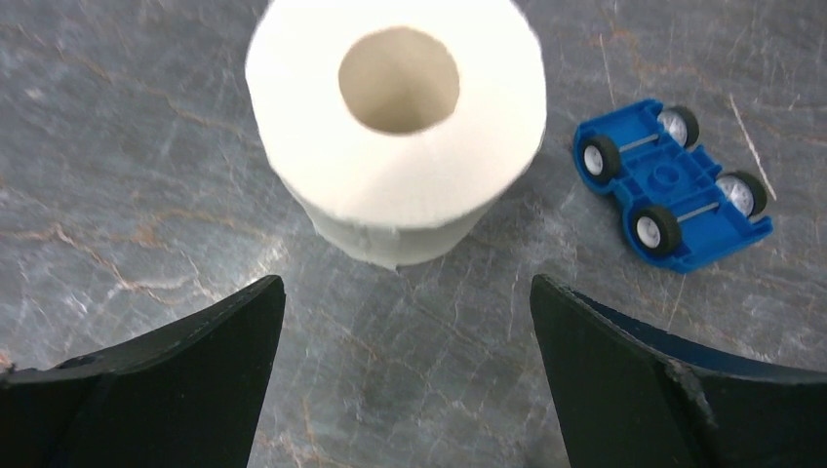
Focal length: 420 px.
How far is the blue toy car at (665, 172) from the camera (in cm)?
22.3
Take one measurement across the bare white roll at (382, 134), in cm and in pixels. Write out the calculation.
True size: about 9.0 cm
Edges: (259, 134), (542, 134)
Apparent size = 542 - 259 = 283 px
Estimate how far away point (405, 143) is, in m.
0.133
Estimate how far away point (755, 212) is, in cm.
20.3
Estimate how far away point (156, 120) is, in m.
0.236
